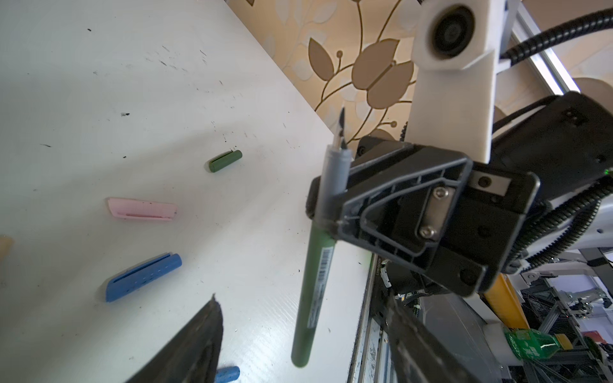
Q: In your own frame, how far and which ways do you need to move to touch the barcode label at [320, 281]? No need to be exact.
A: 7 mm right, 10 mm up and 7 mm forward in the gripper frame.
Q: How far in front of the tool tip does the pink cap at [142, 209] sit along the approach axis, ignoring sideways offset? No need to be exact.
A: The pink cap at [142, 209]: 129 mm.
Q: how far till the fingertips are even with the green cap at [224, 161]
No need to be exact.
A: That'd be 231 mm.
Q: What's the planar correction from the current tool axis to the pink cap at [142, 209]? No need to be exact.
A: Aligning the claw with the pink cap at [142, 209] in the gripper's frame takes 166 mm left and 26 mm down.
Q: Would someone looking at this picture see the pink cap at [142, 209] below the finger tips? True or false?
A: False.
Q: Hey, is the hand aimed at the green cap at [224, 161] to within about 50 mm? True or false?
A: False.
